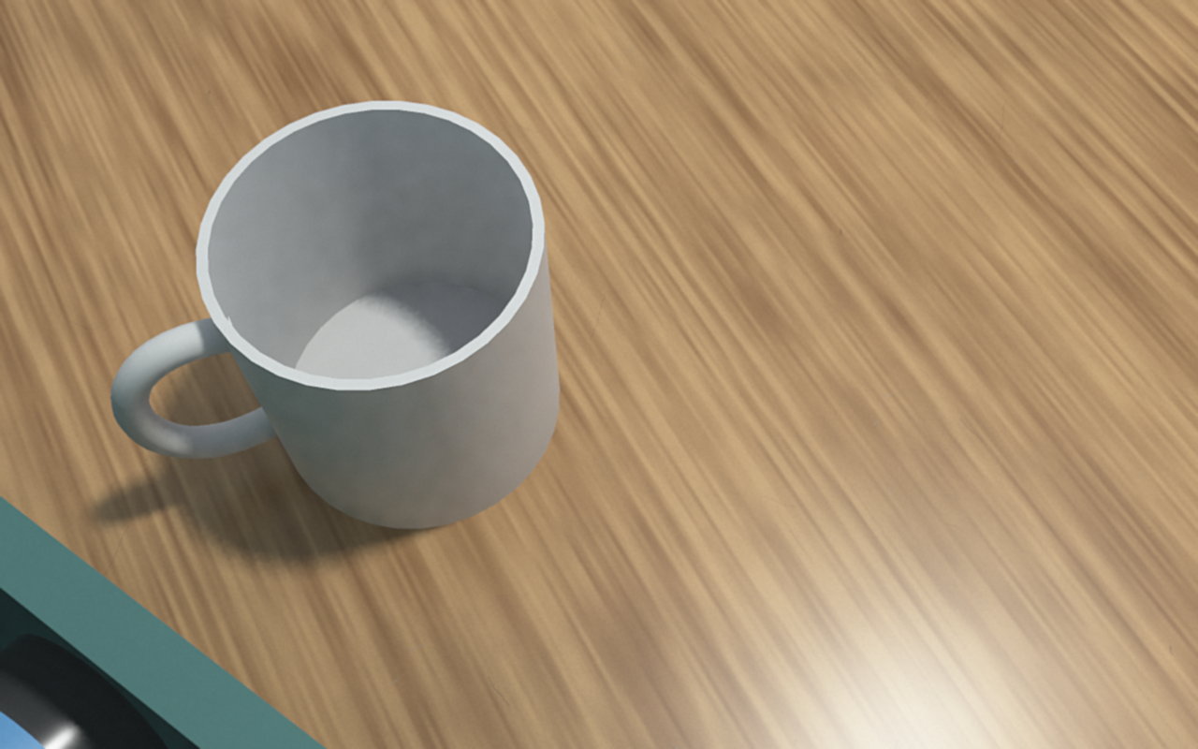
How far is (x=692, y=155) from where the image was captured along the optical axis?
1.495 ft

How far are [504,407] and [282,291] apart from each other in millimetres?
88

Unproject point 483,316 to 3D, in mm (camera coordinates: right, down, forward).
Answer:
(-39, -19, 420)

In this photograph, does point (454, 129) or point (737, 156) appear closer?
point (454, 129)

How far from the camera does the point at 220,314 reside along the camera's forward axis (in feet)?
1.042

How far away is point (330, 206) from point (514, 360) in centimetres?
8.8

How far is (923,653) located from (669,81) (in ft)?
0.751

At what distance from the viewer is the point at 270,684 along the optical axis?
14.44 inches

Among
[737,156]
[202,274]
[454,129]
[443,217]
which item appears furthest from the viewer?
[737,156]

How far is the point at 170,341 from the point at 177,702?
0.152 metres

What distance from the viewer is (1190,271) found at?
42.9cm

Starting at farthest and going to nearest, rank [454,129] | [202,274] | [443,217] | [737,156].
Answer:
[737,156], [443,217], [454,129], [202,274]

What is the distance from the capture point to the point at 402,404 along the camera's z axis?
0.316m

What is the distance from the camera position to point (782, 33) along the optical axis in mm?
483

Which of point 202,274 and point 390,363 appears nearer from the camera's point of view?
point 202,274

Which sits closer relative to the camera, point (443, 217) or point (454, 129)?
point (454, 129)

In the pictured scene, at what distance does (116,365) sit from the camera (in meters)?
0.418

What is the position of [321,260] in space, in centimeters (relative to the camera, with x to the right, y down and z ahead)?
(-8.7, -3.6, 39.5)

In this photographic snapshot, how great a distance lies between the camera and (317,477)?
37.2cm

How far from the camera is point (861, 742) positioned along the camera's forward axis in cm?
35.6

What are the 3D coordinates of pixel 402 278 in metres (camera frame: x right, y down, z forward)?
(-0.066, -0.032, 0.424)

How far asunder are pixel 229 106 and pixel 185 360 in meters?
0.173

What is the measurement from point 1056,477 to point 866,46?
0.603 feet
